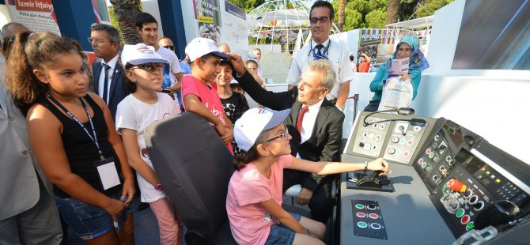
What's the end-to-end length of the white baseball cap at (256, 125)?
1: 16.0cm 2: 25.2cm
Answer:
2
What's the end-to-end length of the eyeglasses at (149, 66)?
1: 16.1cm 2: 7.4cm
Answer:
1
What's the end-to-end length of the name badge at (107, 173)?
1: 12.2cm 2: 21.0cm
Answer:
1
